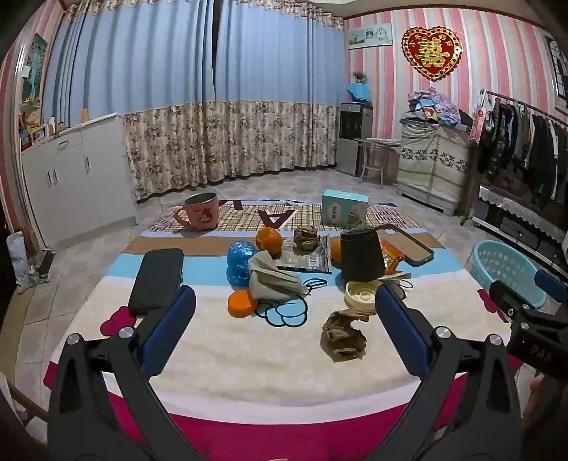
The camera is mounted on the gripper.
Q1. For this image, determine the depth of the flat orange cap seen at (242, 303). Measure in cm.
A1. ~27.6 cm

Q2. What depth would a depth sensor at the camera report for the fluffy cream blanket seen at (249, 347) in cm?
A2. ~22.6 cm

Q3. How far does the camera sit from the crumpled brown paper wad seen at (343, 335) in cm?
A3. ~21.1 cm

